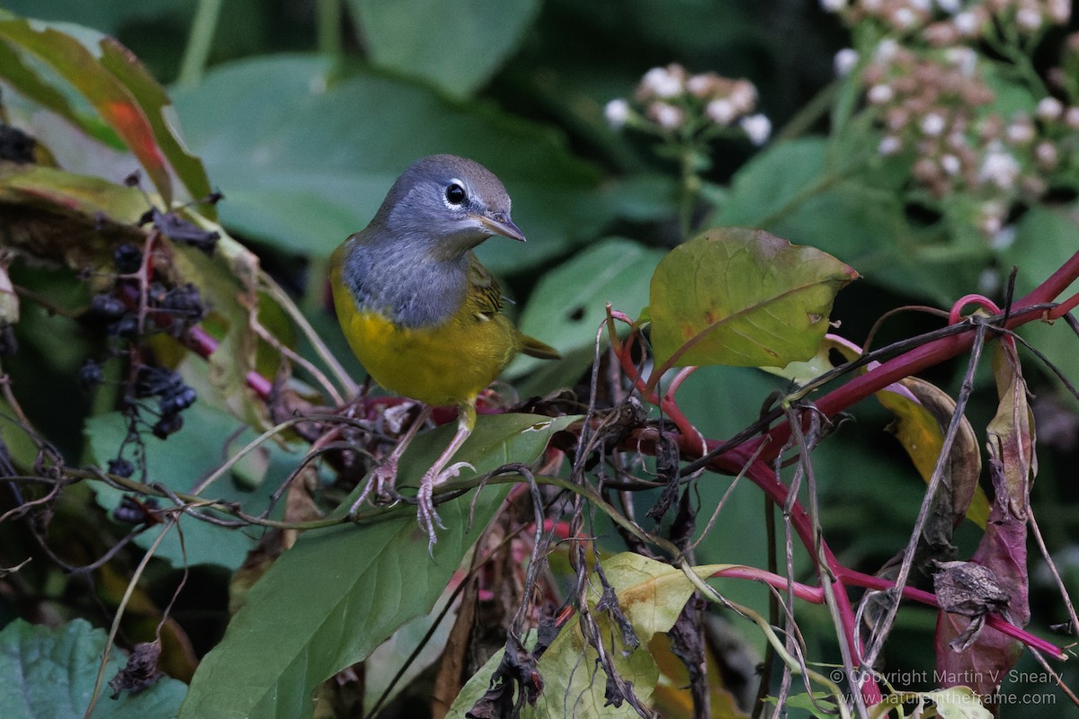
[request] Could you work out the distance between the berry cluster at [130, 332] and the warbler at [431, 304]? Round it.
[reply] 8 centimeters
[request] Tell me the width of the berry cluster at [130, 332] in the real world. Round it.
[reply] 3 centimeters
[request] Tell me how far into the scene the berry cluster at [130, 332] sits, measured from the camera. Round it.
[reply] 42 centimeters
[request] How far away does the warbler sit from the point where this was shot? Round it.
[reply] 43 centimeters
